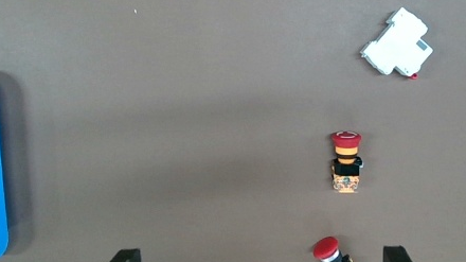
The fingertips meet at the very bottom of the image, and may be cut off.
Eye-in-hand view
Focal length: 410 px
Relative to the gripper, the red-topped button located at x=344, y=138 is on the right.
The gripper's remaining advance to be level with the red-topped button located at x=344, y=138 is 37.0 cm.
